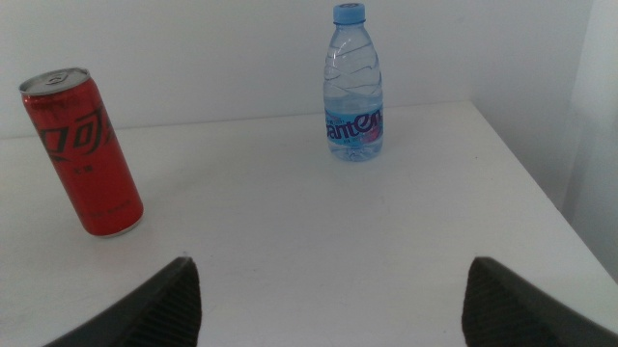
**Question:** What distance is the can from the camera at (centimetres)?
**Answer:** 36.7 cm

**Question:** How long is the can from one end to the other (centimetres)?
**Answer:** 15.4 cm

